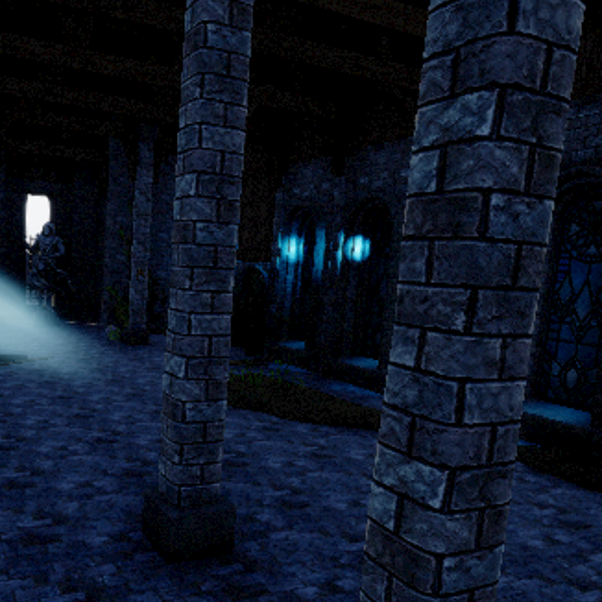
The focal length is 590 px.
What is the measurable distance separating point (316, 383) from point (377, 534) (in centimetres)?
1225

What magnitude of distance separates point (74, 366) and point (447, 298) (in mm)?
13485

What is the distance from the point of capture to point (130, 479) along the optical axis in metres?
7.20

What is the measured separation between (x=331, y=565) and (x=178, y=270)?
3.18 m

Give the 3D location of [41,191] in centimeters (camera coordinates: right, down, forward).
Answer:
(-1100, -463, 2405)

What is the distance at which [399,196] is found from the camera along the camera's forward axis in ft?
47.2

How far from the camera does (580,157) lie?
10951mm

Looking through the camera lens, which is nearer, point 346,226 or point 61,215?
point 346,226

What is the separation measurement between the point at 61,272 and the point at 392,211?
14.3 m

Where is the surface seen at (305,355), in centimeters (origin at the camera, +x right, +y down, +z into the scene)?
(5, 155, 1651)

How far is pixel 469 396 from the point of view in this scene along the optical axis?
275 cm

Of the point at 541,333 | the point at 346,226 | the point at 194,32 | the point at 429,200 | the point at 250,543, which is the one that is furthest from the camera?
the point at 346,226

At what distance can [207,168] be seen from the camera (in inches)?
205

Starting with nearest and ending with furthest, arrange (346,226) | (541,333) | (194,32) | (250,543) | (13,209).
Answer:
(194,32), (250,543), (541,333), (346,226), (13,209)

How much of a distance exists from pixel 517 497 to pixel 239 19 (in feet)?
22.1

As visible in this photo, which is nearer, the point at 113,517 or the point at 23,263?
the point at 113,517

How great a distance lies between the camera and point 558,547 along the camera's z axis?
6.74m

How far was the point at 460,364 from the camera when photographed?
2736 millimetres

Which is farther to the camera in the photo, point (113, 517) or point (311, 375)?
point (311, 375)

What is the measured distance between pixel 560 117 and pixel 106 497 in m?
5.88

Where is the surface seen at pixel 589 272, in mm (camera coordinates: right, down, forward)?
(4793, -413, 11097)

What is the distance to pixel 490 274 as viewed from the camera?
2.73 metres

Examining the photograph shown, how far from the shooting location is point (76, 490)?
21.8ft
